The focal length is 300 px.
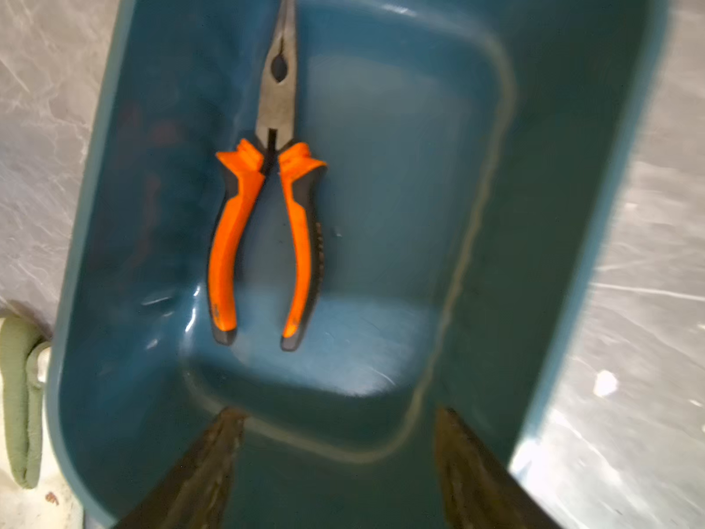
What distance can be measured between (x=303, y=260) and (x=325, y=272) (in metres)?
0.020

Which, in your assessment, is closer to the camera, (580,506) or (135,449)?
(135,449)

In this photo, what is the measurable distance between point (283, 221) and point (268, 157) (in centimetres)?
3.1

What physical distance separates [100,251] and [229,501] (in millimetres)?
110

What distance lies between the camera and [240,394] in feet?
0.540

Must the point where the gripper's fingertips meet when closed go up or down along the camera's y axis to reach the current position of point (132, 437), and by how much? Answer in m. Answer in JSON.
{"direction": "down", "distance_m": 0.023}

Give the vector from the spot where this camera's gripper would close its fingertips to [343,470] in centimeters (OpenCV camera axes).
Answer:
(0.1, 5.2, 5.9)

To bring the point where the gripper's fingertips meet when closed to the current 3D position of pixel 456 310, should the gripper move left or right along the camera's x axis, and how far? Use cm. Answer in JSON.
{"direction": "right", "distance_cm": 6.0}

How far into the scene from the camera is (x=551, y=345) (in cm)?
9.9

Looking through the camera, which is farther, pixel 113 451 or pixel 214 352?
pixel 214 352

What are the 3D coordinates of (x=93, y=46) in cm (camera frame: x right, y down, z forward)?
(-14.6, -11.5, 15.3)

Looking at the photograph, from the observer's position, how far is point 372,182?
0.505 ft

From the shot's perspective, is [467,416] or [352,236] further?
[352,236]

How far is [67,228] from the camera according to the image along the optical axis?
0.532ft

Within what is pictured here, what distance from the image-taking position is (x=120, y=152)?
0.325ft

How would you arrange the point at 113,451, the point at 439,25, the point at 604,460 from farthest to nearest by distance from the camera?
1. the point at 604,460
2. the point at 439,25
3. the point at 113,451

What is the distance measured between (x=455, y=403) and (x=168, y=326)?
0.149 metres

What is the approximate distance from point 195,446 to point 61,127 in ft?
0.632

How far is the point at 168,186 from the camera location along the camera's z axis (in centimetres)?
12.5

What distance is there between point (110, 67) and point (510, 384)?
17.3 centimetres

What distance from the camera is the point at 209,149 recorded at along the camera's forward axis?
0.468 feet

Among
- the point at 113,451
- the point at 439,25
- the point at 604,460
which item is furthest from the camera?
the point at 604,460

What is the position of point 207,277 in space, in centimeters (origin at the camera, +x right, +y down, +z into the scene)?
(-7.3, 0.6, 14.3)

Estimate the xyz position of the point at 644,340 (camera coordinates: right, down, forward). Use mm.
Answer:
(147, 36, 161)

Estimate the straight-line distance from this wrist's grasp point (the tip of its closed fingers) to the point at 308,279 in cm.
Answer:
6.4

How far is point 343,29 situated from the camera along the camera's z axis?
0.146 meters

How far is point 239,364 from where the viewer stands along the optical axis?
164 millimetres
